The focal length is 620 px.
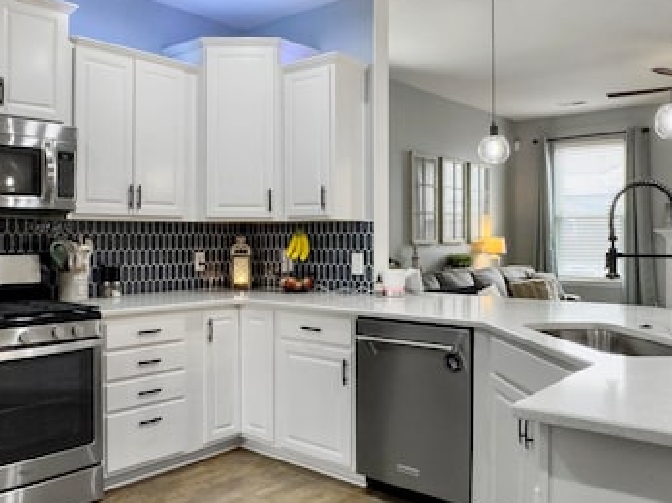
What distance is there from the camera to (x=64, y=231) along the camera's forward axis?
3407 millimetres

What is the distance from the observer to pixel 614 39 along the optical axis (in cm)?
510

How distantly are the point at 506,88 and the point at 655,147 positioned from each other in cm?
223

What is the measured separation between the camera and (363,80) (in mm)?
3831

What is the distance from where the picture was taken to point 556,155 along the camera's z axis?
8433 mm

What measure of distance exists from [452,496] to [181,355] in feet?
4.99

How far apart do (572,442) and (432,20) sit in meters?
3.74

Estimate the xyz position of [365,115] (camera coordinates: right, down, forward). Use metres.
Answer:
(0.17, -0.85, 3.84)

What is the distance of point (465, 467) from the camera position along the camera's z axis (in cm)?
279

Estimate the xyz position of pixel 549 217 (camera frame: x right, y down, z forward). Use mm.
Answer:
(2775, -459, 8415)

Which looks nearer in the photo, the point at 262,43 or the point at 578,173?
the point at 262,43

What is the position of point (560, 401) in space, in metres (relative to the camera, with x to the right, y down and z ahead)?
(0.48, 0.33, 1.41)

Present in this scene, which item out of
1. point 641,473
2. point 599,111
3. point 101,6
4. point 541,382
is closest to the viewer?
point 641,473

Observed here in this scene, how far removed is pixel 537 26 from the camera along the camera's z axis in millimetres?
4700

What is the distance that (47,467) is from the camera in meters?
2.67

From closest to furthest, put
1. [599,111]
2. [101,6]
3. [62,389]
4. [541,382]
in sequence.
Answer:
[541,382] < [62,389] < [101,6] < [599,111]

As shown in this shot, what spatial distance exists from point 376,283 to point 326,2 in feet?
6.16

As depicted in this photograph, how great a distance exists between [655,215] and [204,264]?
583 centimetres

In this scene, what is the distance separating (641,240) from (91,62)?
6695 millimetres

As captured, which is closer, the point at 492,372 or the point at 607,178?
the point at 492,372

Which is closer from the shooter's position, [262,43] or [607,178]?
[262,43]

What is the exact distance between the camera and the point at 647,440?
1239 millimetres

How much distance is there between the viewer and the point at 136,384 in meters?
3.08
